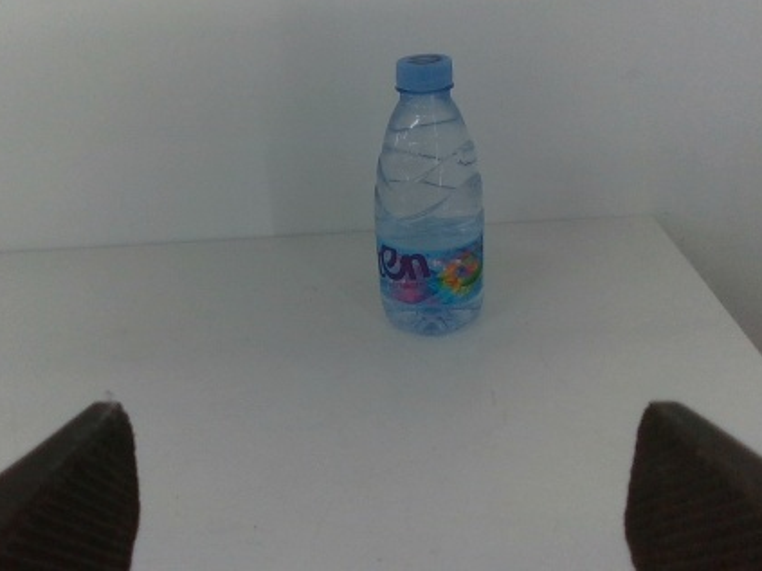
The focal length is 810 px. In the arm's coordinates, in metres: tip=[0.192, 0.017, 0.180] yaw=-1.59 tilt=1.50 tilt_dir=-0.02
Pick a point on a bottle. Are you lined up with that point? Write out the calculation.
Bottle: pixel (431, 209)
Spot straight below the gripper: below the picture
Error right in the picture ≈ 0.041 m
Error up in the picture ≈ 0.339 m
Picture right, in the arm's axes = (cos(yaw), sin(yaw)) = (cos(-1.59), sin(-1.59)) = (-0.019, -1.000)
Picture up, in the arm's axes = (-sin(yaw), cos(yaw)) = (1.000, -0.019)
Move = error right × picture right + error up × picture up = 0.041 × (-0.019, -1.000) + 0.339 × (1.000, -0.019) = (0.338, -0.047) m
Target = tip + move = (0.192, 0.017) + (0.338, -0.047) = (0.530, -0.030) m
Length of the move = √(0.338² + (-0.047)²) = 0.341 m
Lined up (within 0.02 m)? 0.341 ≥ 0.02, so no
